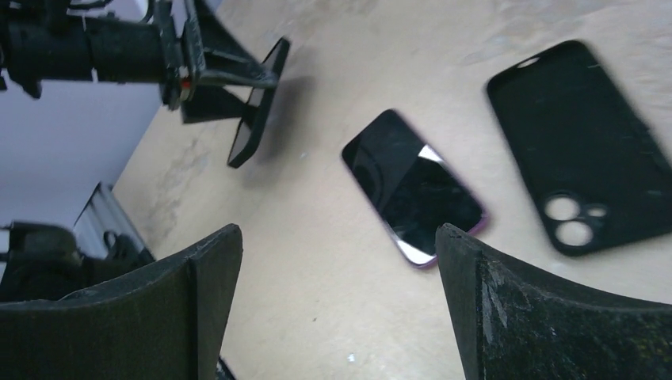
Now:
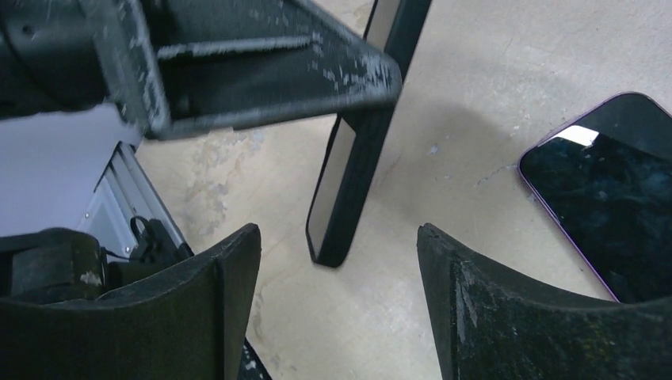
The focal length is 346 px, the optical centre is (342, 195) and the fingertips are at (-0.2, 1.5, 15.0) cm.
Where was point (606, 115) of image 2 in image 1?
[378, 122]
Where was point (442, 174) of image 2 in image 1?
[307, 168]
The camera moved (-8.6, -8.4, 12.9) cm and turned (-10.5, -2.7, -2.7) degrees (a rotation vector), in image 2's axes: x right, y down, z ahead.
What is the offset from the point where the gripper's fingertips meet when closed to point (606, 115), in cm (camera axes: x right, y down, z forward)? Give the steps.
Match in image 1: (378, 122)
Lens distortion: small
Without the rotation = (378, 122) rotated by (10.5, 2.7, 2.7) degrees = (402, 54)
Shift in x = 402 - 606 = -204 px
Pixels from centre = 402 - 342 = 60 px
Depth = (focal length × move right - pixels from centre × move ahead) / shift = (346 × (-8.6) - 60 × 12.9) / (-204) = (-2975.6 - 774) / (-204) = -3749.6 / (-204) = 18.4 cm
Right of the camera ≈ 14.3 cm
Down from the camera ≈ -4.4 cm
From the fingertips = (right, down, depth) - fingertips = (14.3, -4.4, 18.4) - (-0.2, 1.5, 15.0) = (14.5, -5.9, 3.4) cm
Would closing now pinch that exact spot? no
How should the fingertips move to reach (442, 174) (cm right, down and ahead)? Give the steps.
Match in image 1: (307, 168)
Lens distortion: small
Without the rotation = (307, 168) rotated by (10.5, 2.7, 2.7) degrees = (325, 101)
Shift in x = 325 - 442 = -117 px
Pixels from centre = 325 - 342 = -17 px
Depth = (focal length × move right - pixels from centre × move ahead) / shift = (346 × (-8.6) - (-17) × 12.9) / (-117) = (-2975.6 - (-219.3)) / (-117) = -2756.3 / (-117) = 23.6 cm
Right of the camera = (x - centre x) × depth / focal length = (442 - 342) × 23.6 / 346 = 6.8 cm
Down from the camera = (y - centre y) × depth / focal length = (174 - 195) × 23.6 / 346 = -1.4 cm
From the fingertips = (right, down, depth) - fingertips = (6.8, -1.4, 23.6) - (-0.2, 1.5, 15.0) = (7.0, -2.9, 8.6) cm
Would closing now pinch that exact spot? no
